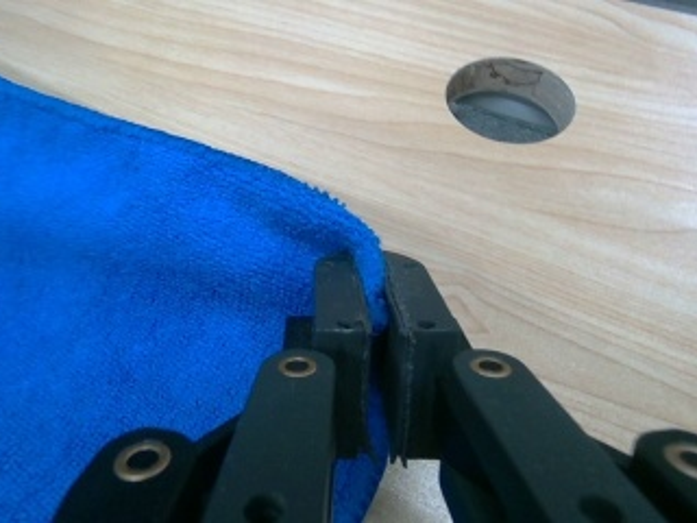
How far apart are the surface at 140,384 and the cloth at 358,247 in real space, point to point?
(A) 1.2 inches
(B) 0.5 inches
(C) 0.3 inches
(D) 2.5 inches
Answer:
D
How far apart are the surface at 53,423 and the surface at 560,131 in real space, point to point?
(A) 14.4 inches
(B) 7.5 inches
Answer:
B
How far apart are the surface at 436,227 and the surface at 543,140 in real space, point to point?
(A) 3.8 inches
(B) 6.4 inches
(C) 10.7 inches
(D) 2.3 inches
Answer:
D
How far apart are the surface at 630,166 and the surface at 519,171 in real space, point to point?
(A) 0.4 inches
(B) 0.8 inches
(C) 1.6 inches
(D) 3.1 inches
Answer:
C
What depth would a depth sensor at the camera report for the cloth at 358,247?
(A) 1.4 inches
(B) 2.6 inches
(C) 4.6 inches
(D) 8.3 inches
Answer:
C
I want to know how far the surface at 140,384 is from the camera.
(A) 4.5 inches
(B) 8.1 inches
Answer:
A
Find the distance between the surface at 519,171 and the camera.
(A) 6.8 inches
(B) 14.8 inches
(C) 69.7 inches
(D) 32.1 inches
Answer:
A
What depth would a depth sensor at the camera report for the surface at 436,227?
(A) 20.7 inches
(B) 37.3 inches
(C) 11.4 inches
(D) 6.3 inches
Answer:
D
